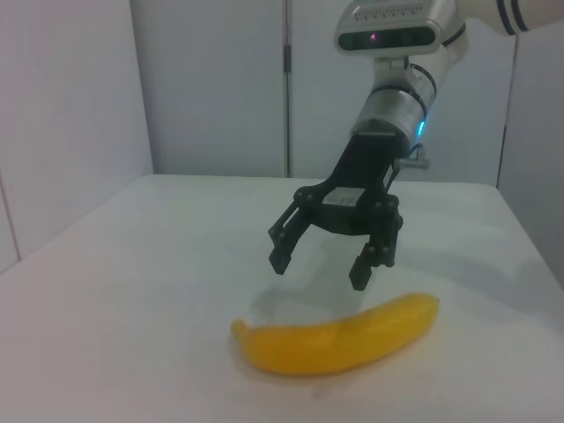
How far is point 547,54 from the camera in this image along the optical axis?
29.86 inches

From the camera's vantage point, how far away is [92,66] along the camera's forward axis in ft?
2.457

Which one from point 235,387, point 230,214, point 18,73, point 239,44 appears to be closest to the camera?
point 235,387

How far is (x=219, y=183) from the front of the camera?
84.5 cm

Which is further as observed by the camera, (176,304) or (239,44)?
(239,44)

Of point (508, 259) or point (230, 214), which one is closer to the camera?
point (508, 259)

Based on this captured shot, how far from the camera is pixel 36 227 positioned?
25.39 inches

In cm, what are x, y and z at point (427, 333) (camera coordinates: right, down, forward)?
(12.9, 10.2, 46.0)

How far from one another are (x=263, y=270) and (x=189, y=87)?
1.413 feet

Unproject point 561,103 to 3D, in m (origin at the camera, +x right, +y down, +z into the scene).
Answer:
(0.410, -0.159, 0.778)

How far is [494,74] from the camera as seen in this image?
0.784m

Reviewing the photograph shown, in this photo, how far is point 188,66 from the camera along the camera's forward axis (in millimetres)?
874

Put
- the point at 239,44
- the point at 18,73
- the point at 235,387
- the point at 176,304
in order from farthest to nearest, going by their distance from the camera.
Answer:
the point at 239,44, the point at 18,73, the point at 176,304, the point at 235,387

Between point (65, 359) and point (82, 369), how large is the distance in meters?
0.023

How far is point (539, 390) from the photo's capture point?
15.38 inches

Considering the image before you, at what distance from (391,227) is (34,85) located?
45.4 cm

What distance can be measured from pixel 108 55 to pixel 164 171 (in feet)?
0.761

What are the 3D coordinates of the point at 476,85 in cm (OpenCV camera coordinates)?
(29.4, -18.8, 79.5)

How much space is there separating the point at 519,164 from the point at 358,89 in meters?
0.270

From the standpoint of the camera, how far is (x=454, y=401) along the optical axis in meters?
0.384

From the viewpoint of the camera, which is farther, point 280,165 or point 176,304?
point 280,165

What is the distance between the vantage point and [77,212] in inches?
28.55

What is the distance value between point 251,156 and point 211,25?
215 mm
